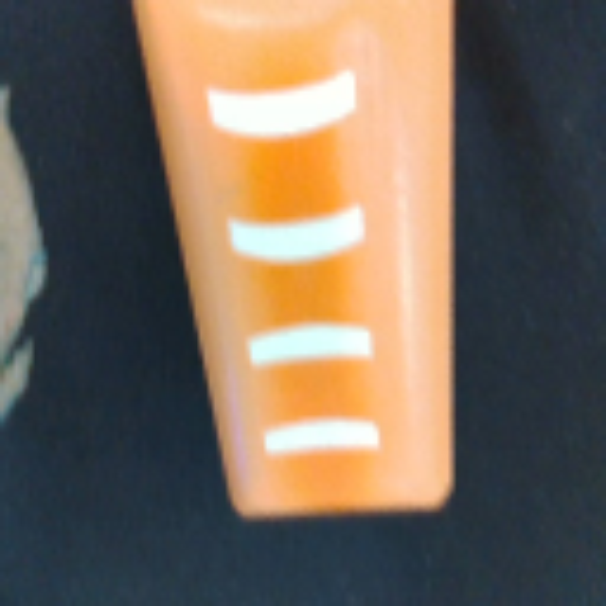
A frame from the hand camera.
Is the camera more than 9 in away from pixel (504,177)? no
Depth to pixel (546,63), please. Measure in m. I'd estimate 0.089 m.
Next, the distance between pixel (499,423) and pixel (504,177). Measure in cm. Straight line: 3.8 cm.
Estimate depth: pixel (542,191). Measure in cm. Pixel (542,191) sits about 9.7 cm away.
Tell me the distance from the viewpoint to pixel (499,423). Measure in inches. 4.5 in.
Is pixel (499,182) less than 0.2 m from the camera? yes
